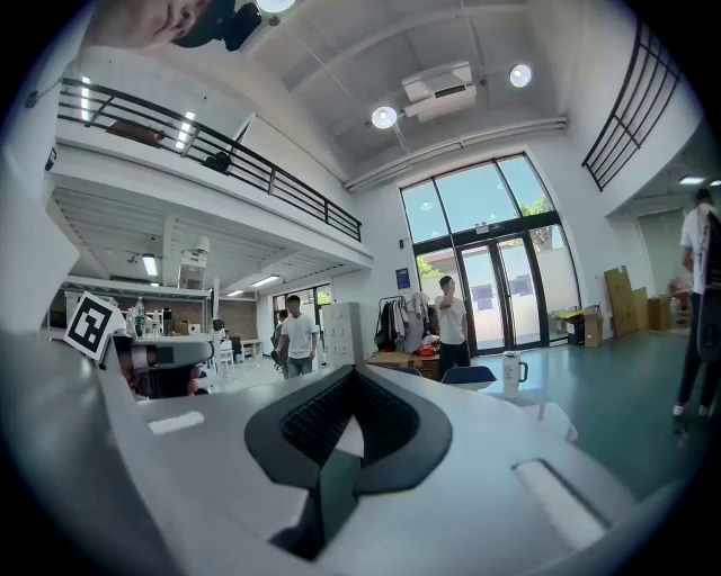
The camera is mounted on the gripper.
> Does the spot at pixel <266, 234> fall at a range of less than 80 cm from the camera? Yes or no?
No
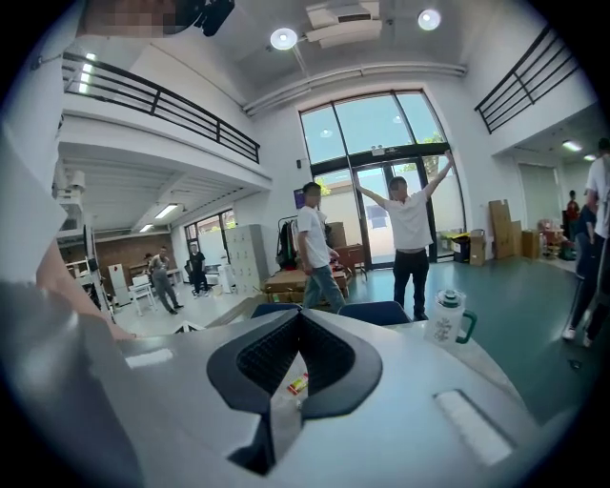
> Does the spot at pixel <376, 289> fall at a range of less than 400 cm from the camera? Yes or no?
Yes
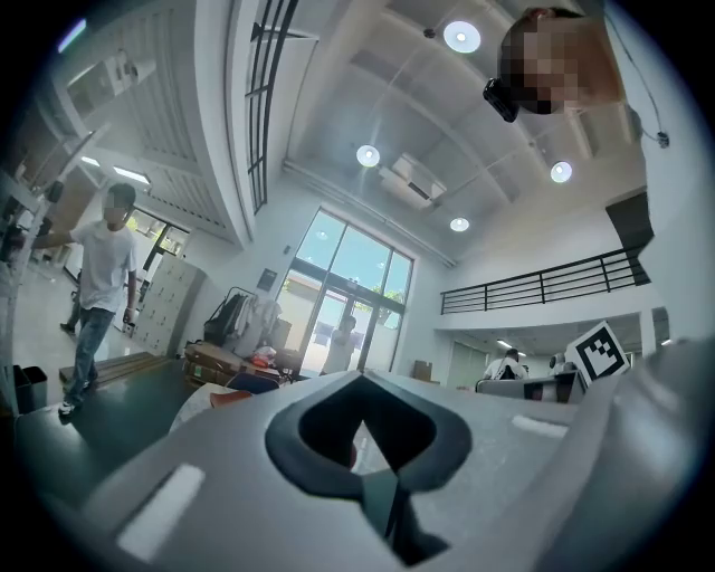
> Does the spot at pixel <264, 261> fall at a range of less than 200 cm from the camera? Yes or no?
No
